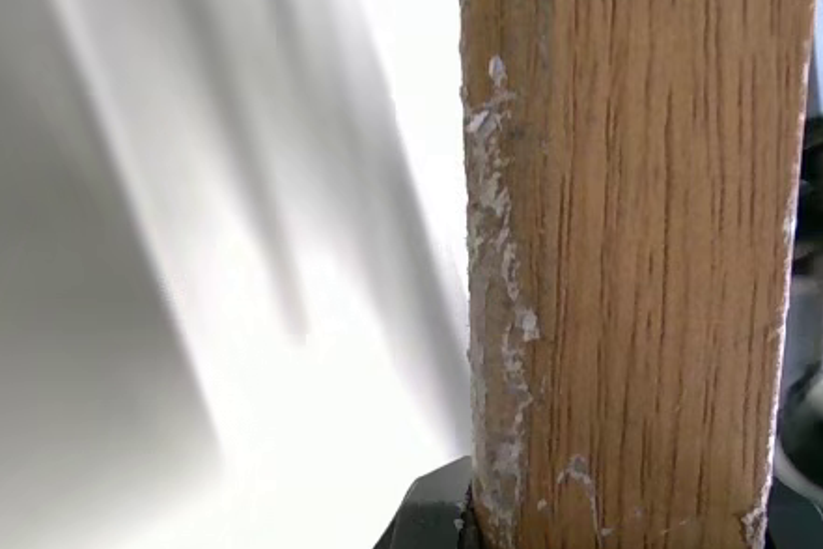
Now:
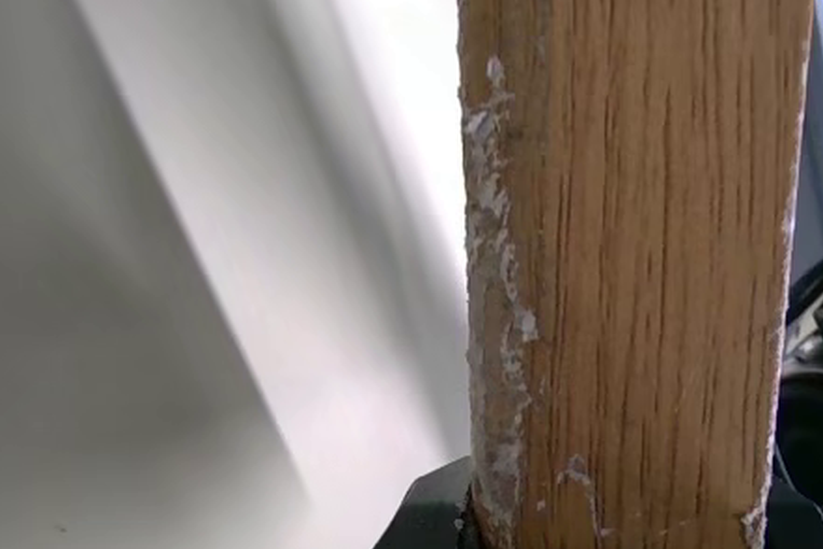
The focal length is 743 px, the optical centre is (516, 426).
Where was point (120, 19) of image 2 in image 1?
[167, 78]
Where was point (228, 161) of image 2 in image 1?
[250, 208]
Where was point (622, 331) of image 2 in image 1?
moved
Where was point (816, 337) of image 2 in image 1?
[781, 405]
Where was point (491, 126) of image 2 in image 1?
on the gripper
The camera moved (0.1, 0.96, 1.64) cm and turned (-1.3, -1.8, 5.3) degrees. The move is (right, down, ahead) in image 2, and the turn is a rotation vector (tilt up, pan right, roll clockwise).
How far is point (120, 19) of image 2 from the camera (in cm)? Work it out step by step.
Match in image 1: (167, 78)
Lens distortion: small
Without the rotation = (167, 78) rotated by (1.3, 1.8, -5.3) degrees = (161, 95)
Parallax in y = 95 - 19 = 76 px
Pixels from centre = 95 - 426 = -331 px
Depth = (focal length * move down - pixels from centre * move ahead) / parallax = (743 * 0.96 - (-331) * 1.64) / 76 = (713.28 - (-542.84)) / 76 = 1256.12 / 76 = 16.5 cm
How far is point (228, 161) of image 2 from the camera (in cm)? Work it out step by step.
Match in image 1: (250, 208)
Lens distortion: small
Without the rotation = (250, 208) rotated by (1.3, 1.8, -5.3) degrees = (255, 217)
Parallax in y = 217 - 161 = 56 px
Pixels from centre = 217 - 426 = -209 px
Depth = (focal length * move down - pixels from centre * move ahead) / parallax = (743 * 0.96 - (-209) * 1.64) / 56 = (713.28 - (-342.76)) / 56 = 1056.04 / 56 = 18.9 cm
